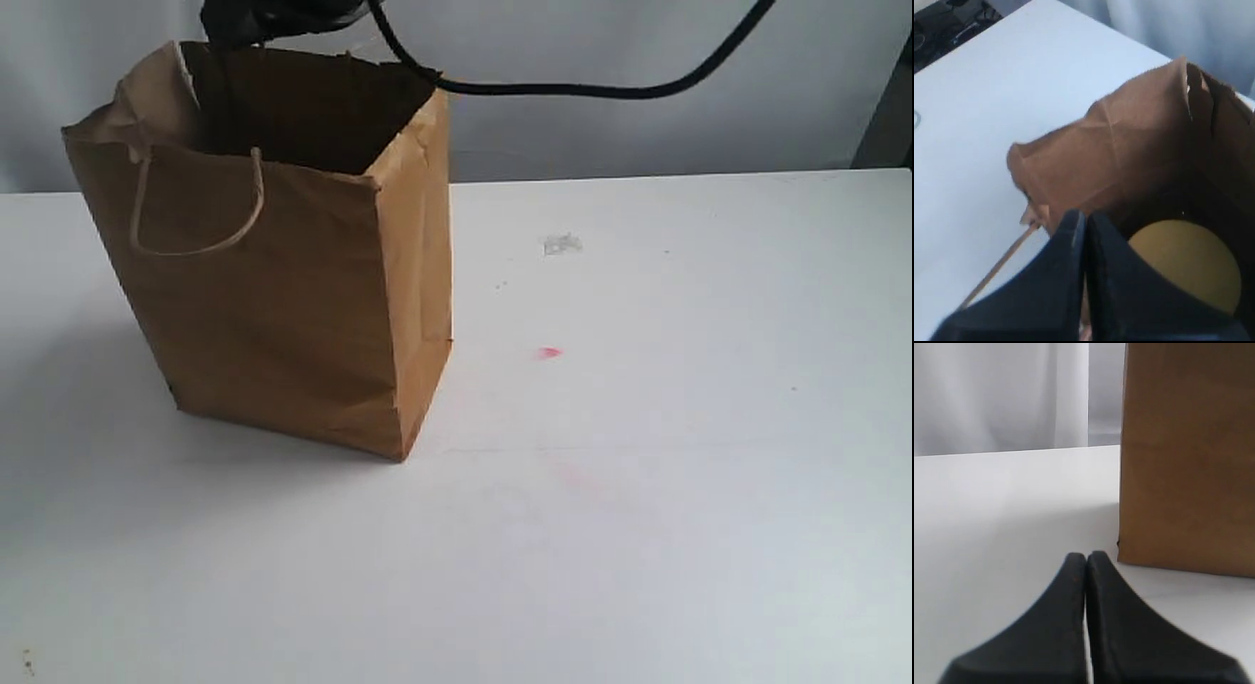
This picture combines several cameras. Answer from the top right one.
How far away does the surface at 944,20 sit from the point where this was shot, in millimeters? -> Roughly 2589 millimeters
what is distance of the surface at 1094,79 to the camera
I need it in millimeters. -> Roughly 650 millimeters
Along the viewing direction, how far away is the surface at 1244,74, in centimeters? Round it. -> Roughly 66 centimeters
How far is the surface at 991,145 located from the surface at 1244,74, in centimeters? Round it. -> Roughly 48 centimeters
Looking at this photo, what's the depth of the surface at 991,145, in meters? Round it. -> Roughly 0.61 meters
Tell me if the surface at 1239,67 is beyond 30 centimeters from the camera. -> Yes
